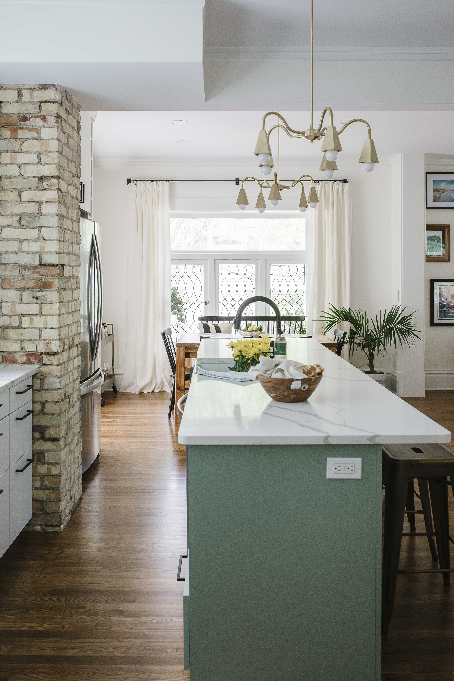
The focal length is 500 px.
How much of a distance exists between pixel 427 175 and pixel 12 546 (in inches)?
232

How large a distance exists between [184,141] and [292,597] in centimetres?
484

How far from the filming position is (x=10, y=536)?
2.39 meters

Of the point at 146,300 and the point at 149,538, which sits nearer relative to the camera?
the point at 149,538

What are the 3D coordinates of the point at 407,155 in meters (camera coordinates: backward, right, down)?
(-5.85, 2.10, -2.15)

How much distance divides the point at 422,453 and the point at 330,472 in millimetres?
642

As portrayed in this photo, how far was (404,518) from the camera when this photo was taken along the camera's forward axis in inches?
114

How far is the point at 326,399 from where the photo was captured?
2025 mm

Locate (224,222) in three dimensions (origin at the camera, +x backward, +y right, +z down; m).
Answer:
(-6.67, -0.03, -1.57)

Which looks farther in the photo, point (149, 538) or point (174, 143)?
point (174, 143)

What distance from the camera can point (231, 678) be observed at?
1579 mm

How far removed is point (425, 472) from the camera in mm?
1921

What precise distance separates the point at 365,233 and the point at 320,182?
2.80ft

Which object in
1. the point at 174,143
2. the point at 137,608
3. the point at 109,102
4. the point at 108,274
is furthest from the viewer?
the point at 108,274

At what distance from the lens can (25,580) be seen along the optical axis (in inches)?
89.7

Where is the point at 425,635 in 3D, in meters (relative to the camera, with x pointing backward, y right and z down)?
(-1.90, 0.75, 1.11)

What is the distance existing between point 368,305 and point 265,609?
5.33 metres

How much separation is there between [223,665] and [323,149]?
183cm

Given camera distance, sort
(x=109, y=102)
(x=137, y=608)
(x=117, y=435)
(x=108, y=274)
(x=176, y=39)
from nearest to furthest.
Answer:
(x=137, y=608) → (x=176, y=39) → (x=109, y=102) → (x=117, y=435) → (x=108, y=274)

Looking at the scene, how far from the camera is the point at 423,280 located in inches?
234

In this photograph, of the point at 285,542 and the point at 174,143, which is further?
the point at 174,143

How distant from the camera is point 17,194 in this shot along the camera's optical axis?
104 inches

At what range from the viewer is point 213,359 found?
2889mm
